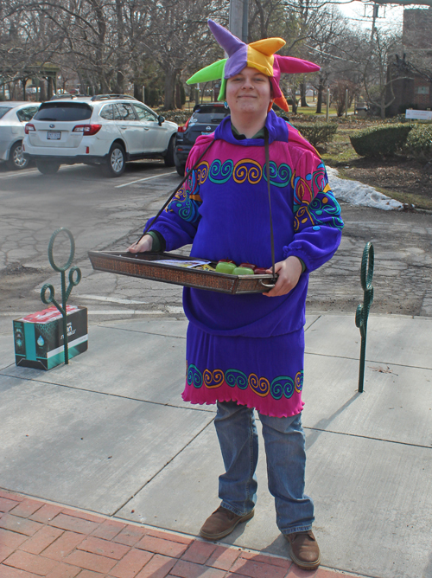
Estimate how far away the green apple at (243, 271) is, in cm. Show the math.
Opposite edges: (233, 270), (253, 271)
True size ≈ 7.4 cm
Size in pixels = √((253 - 233)² + (271 - 270)²) = 20 px
Focal length ≈ 600 px
Distance from the camera = focal length × true size / size in pixels = 600 × 7.4 / 20 = 222.0 cm
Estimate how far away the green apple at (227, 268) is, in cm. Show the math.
Opposite edges: (216, 264), (236, 267)
True size ≈ 7.3 cm
Size in pixels = √((236 - 216)² + (267 - 264)²) = 20 px
Distance from the camera = focal length × true size / size in pixels = 600 × 7.3 / 20 = 219.0 cm
